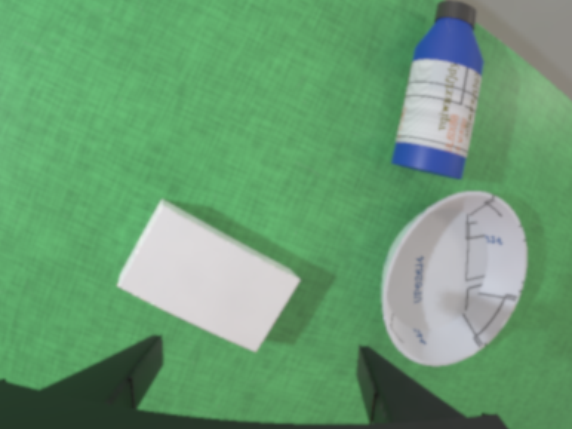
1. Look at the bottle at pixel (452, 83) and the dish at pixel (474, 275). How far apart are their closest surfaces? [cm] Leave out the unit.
1
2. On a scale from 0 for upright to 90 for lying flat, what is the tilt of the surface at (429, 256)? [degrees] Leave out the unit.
90
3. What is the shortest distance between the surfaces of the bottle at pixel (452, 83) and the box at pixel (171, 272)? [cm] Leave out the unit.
10
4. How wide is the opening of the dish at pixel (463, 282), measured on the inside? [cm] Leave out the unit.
13
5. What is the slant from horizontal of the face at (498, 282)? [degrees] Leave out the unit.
62
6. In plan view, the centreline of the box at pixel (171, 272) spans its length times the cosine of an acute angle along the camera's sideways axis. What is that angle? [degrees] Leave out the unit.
32
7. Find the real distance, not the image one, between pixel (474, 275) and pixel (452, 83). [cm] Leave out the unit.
17
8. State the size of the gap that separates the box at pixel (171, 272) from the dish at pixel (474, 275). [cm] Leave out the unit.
6
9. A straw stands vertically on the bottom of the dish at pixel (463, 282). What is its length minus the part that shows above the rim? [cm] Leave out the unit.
3
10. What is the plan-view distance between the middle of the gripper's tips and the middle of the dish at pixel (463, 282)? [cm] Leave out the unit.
18
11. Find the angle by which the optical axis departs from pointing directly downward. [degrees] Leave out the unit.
19
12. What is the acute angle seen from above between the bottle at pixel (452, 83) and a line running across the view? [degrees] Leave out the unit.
77
